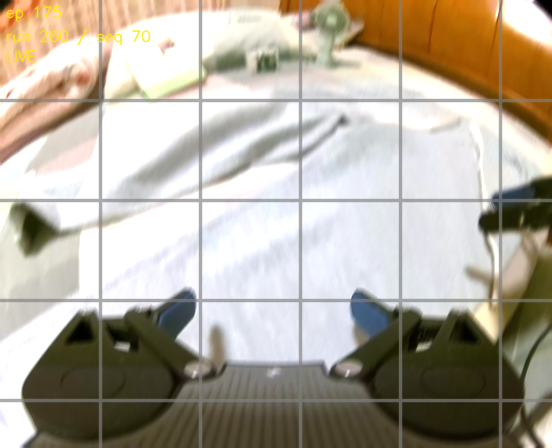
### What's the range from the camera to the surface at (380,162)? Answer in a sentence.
The surface at (380,162) has a depth from the camera of 28.3 cm.

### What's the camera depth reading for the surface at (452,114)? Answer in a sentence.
The surface at (452,114) sits 35.9 cm from the camera.

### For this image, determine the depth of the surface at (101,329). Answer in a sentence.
The range from the camera to the surface at (101,329) is 6.9 cm.

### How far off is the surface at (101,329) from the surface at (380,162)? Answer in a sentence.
The real-world distance between the surface at (380,162) and the surface at (101,329) is approximately 31.0 cm.

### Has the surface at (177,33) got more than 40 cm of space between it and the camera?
yes

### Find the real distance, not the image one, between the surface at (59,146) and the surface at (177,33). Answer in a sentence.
The direct distance between the surface at (59,146) and the surface at (177,33) works out to 46.4 cm.

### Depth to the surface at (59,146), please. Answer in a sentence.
Along the camera's viewing axis, the surface at (59,146) is 45.1 cm out.

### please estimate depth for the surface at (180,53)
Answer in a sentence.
The surface at (180,53) lies at roughly 55.3 cm from the camera.

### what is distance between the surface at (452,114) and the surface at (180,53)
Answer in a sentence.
As the crow flies, the surface at (452,114) to the surface at (180,53) is 68.5 cm.

